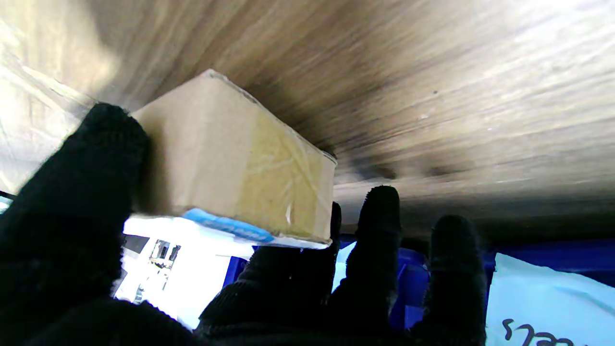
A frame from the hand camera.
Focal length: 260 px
Q1. Camera distance of the surface at (408, 175)?
(A) 90 millimetres
(B) 131 millimetres
(C) 191 millimetres
(D) 62 millimetres
A1. B

Q2. Which has the lower depth value, the surface at (556, 288) or the surface at (564, 125)?
(A) the surface at (564, 125)
(B) the surface at (556, 288)
A2. A

Q3. Length of the straight line joining the surface at (564, 125) and the surface at (399, 150)?
(A) 52 millimetres
(B) 37 millimetres
A3. A

Q4. Quick one: depth of the surface at (486, 269)?
(A) 174 millimetres
(B) 267 millimetres
A4. A

